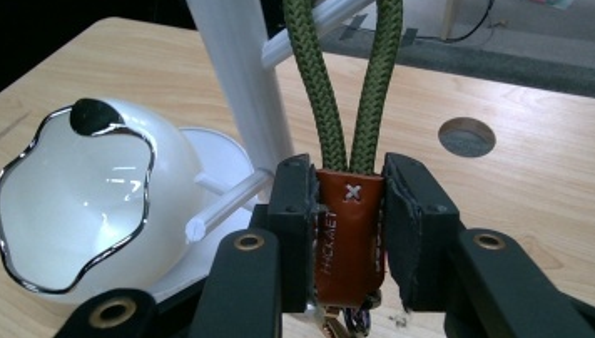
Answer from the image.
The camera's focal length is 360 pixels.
Q: Find out if the white key stand located at (233,66) is farther than 0.06 m from the camera
Write 1 for yes and 0 for no.
A: 1
Q: Guess how far pixel (540,253) is from the lens.
A: 0.248 m
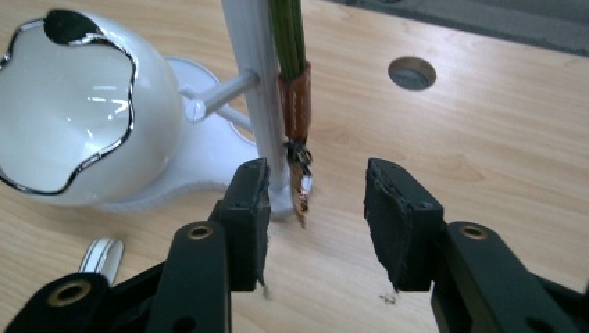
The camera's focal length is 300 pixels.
Q: Find out if the post located at (250,68) is farther than 0.089 m from the camera
Write 1 for yes and 0 for no.
A: 1
Q: Guess how far pixel (553,264) is from the lens.
A: 0.222 m
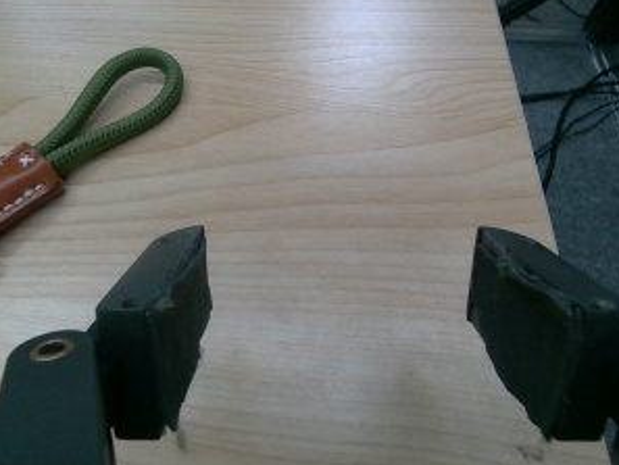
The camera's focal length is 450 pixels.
Q: Find out if the table located at (363,109) is farther than 0.43 m from the camera
Write 1 for yes and 0 for no.
A: 0
Q: Guess how far pixel (211,242) is from the lens.
A: 0.147 m
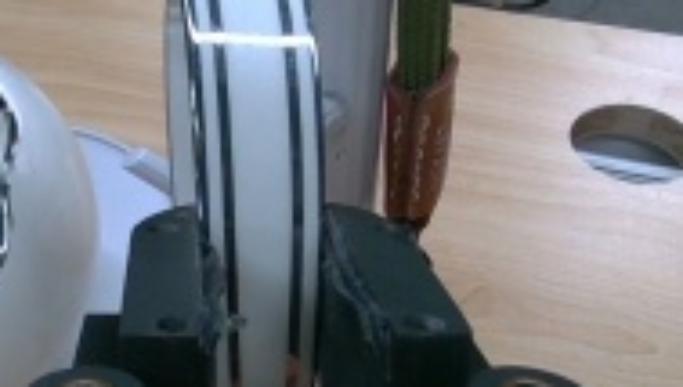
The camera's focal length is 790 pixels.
Q: Find out if pixel (410,312) is farther than 0.2 m from the camera
Write 1 for yes and 0 for no.
A: 0
Q: Guess how far pixel (345,171) is from the lens.
A: 0.164 m
